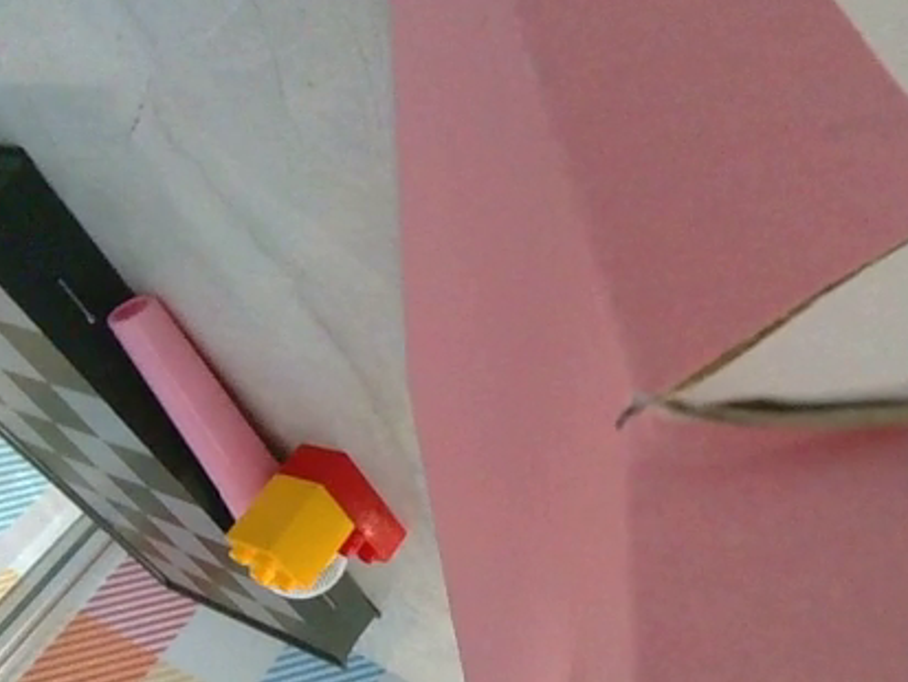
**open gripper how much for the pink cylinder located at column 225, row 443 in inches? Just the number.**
1.1

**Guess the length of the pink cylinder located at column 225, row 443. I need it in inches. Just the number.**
4.1

